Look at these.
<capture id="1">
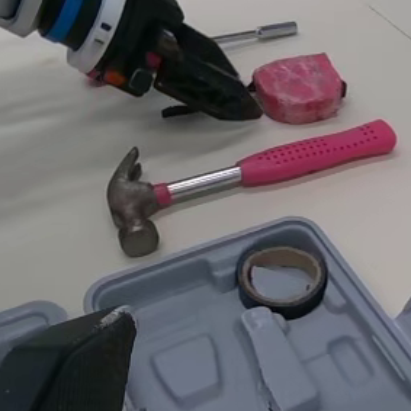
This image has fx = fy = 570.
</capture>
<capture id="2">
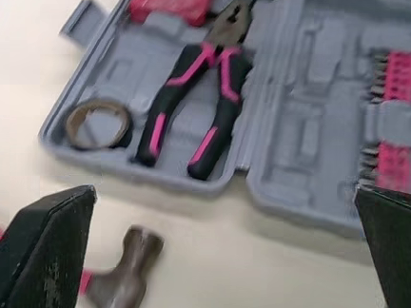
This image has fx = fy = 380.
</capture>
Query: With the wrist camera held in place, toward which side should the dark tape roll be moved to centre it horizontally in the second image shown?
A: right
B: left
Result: A
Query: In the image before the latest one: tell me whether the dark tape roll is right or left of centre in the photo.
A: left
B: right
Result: B
